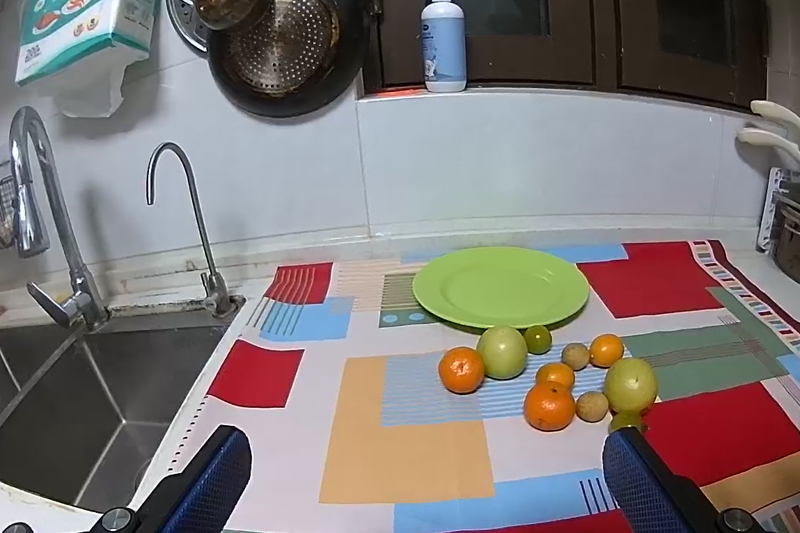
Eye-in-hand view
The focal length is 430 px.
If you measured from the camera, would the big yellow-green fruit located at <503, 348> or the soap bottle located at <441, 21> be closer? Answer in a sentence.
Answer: The big yellow-green fruit is in front.
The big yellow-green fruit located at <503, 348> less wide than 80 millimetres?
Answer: Yep.
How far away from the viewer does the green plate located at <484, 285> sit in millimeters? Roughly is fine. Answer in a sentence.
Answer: I'd say 550 millimetres.
